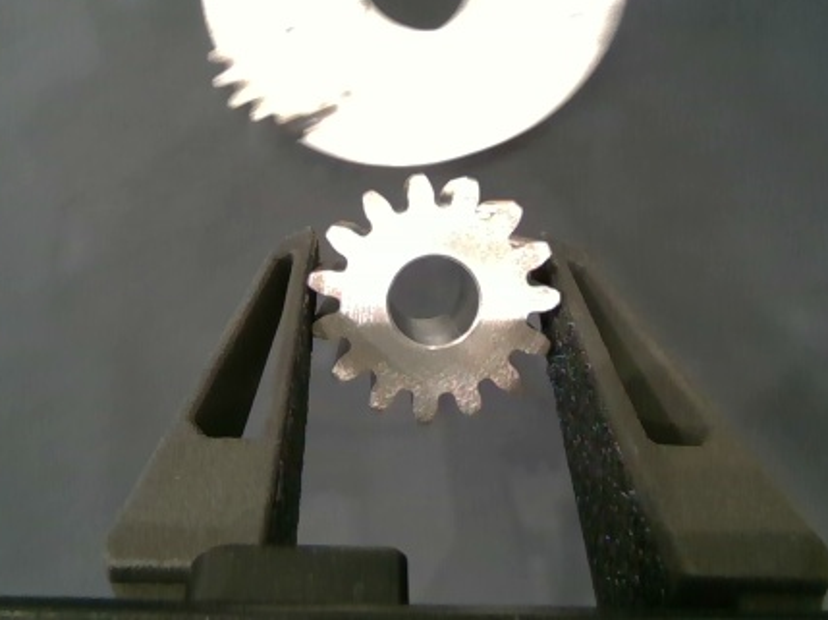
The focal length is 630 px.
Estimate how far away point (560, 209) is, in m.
0.225
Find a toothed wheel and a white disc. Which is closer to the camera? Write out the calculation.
Toothed wheel: pixel (431, 356), depth ≈ 10.7 cm
White disc: pixel (408, 97), depth ≈ 21.8 cm
Comparison: 10.7 < 21.8
Answer: toothed wheel
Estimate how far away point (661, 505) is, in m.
0.069
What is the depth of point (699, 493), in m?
0.070
